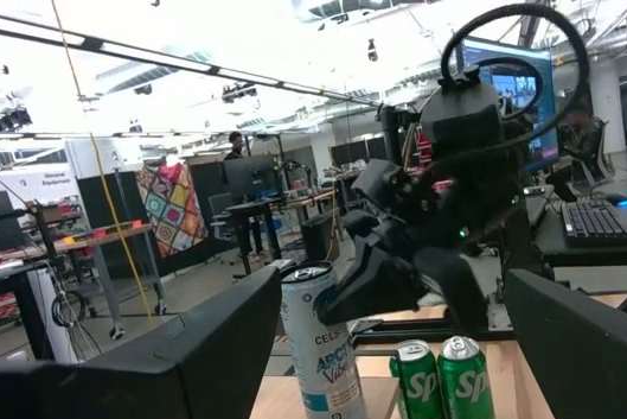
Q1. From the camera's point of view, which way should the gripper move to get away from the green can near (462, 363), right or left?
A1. left

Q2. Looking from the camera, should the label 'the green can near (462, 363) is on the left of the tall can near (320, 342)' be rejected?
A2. yes

